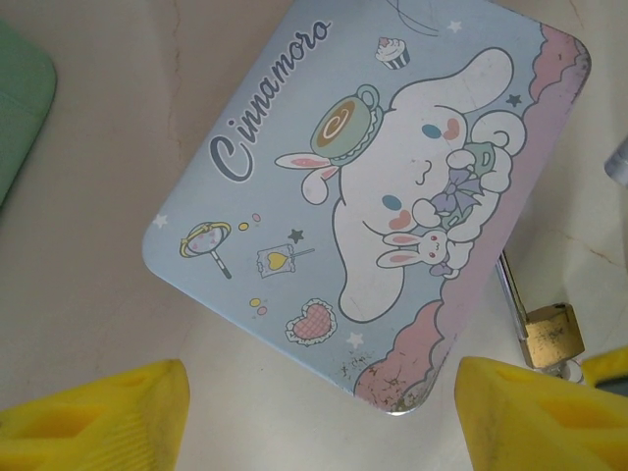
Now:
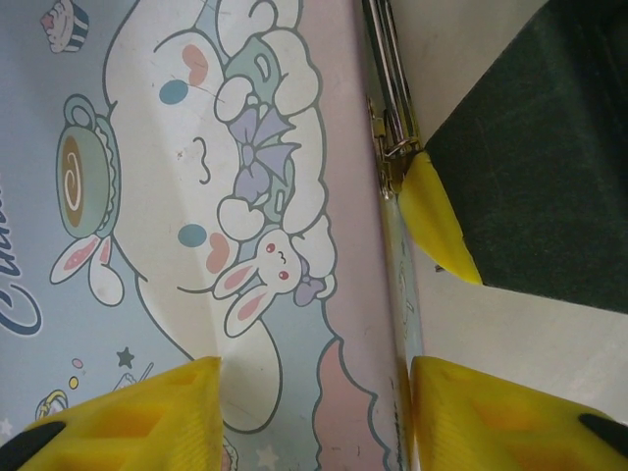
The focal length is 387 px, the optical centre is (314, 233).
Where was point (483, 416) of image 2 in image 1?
on the gripper
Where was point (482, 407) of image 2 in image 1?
on the gripper
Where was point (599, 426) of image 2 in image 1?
on the gripper
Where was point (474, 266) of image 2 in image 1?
moved
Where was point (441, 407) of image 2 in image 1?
on the gripper
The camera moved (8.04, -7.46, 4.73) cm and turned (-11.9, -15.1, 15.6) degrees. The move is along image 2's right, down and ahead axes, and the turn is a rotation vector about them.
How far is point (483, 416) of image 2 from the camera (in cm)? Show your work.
In image 1: it moves with the camera, so can't triangulate
Estimated depth ≈ 7.0 cm
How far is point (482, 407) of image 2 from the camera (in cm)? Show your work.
In image 1: it moves with the camera, so can't triangulate
Estimated depth ≈ 7.0 cm
